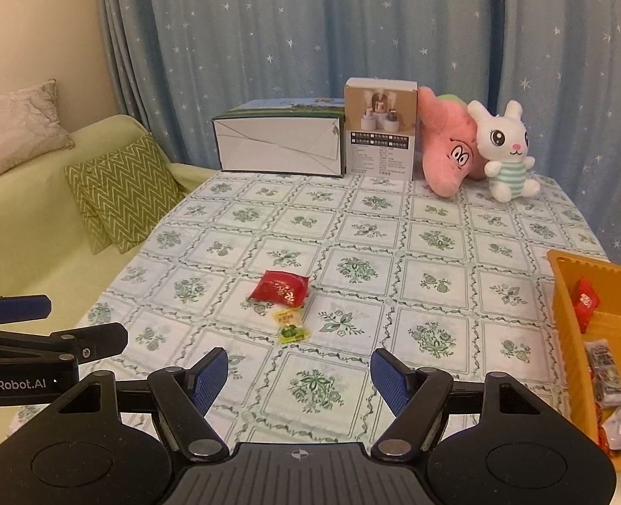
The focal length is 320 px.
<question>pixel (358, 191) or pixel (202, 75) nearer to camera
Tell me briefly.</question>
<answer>Pixel (358, 191) is the nearer one.</answer>
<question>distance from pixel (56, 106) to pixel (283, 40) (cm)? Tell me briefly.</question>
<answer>roughly 107.4cm</answer>
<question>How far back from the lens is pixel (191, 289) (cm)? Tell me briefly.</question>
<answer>I'd estimate 40.2cm.</answer>
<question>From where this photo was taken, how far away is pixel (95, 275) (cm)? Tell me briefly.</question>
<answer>Pixel (95, 275) sits about 97.1cm away.</answer>
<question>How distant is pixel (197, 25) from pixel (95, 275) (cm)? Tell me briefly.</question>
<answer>Somewhere around 99.9cm.</answer>
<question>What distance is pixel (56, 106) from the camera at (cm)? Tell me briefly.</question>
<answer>Pixel (56, 106) sits about 101.4cm away.</answer>
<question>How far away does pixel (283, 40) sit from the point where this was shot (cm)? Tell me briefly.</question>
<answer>Pixel (283, 40) sits about 81.9cm away.</answer>
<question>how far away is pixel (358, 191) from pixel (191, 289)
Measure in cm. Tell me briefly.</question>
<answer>Just about 33.5cm.</answer>
